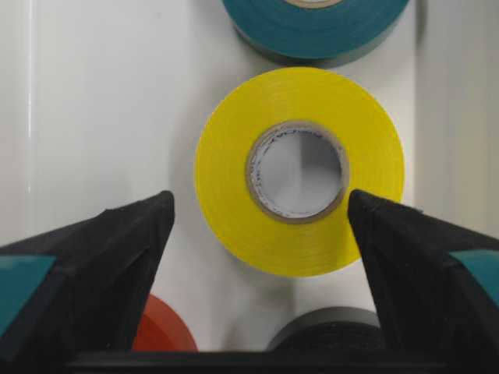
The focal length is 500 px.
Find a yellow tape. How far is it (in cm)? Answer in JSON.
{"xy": [317, 247], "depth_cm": 17.0}
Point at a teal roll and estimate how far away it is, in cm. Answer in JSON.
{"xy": [281, 27], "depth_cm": 17.1}
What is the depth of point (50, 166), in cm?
20.7
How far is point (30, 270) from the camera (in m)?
0.10
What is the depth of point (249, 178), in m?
0.17
